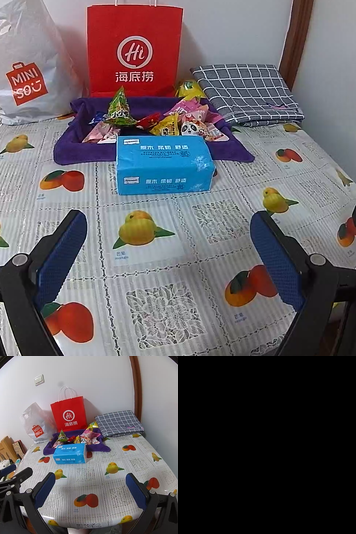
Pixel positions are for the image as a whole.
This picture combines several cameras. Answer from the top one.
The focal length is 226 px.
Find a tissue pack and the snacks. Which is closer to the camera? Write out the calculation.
Tissue pack: pixel (163, 164), depth ≈ 33.7 cm
Snacks: pixel (154, 120), depth ≈ 46.9 cm
Comparison: 33.7 < 46.9
Closer: tissue pack
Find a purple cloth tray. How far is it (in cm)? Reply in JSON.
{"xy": [85, 149], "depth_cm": 38.9}
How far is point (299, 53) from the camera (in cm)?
67.9
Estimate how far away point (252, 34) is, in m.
0.654
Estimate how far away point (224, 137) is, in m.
0.466
